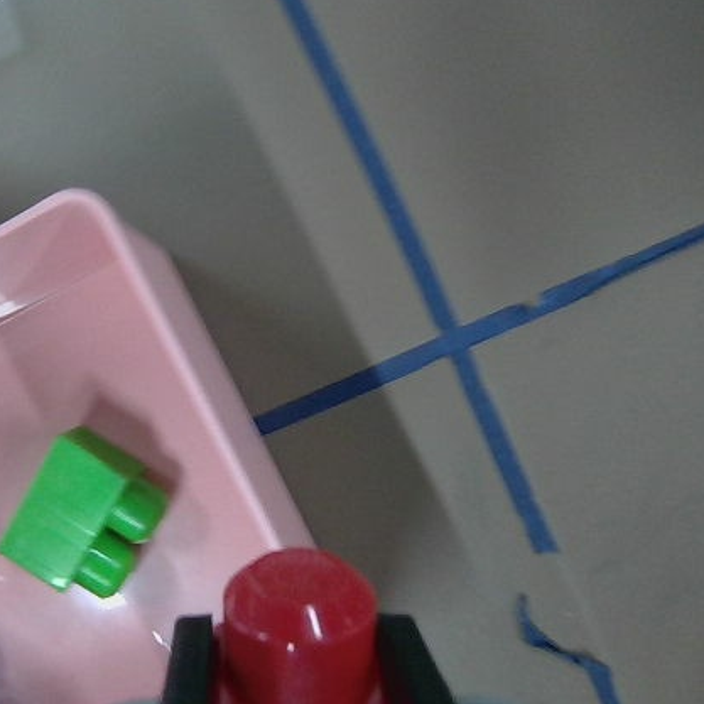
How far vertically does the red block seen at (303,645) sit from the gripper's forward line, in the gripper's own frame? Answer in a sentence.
In the wrist camera image, the vertical offset of the red block seen at (303,645) from the gripper's pointing line is 1.8 centimetres up.

